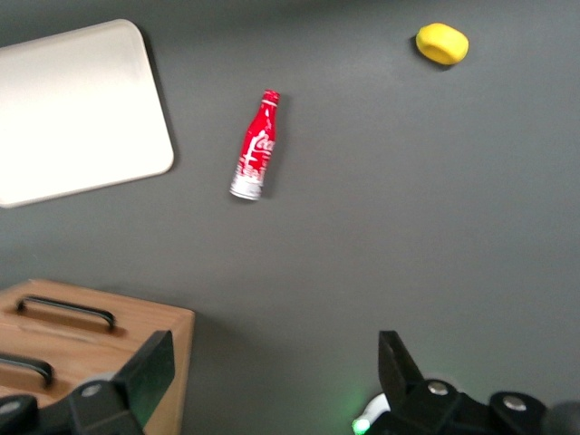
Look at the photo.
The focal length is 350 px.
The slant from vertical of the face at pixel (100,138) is 89 deg.
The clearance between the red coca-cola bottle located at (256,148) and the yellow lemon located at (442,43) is 241 millimeters.
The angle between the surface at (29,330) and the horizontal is 87 deg.
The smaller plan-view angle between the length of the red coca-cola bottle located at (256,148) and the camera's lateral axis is 75 deg.
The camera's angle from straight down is 10 deg.
